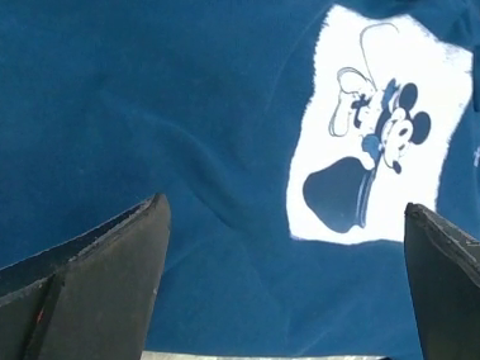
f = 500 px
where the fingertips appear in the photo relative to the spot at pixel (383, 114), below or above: Below
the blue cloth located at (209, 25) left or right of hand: Left
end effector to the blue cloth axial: 6 inches
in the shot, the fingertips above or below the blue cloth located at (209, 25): Below
